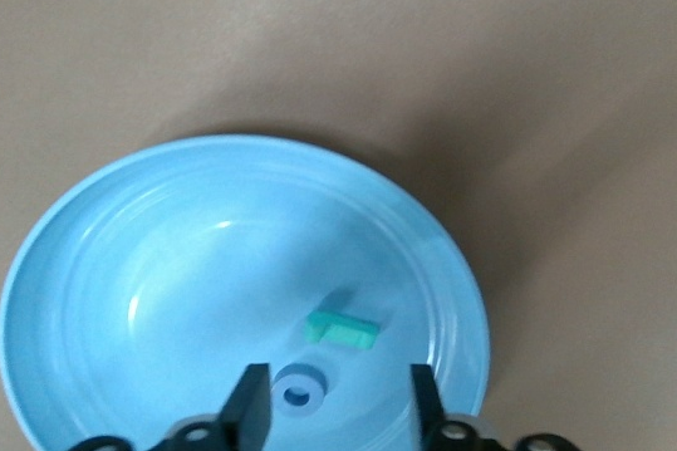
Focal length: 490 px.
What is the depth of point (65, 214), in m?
0.176
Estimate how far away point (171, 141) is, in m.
0.192
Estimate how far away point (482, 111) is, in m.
0.195
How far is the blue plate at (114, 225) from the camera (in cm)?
18.8
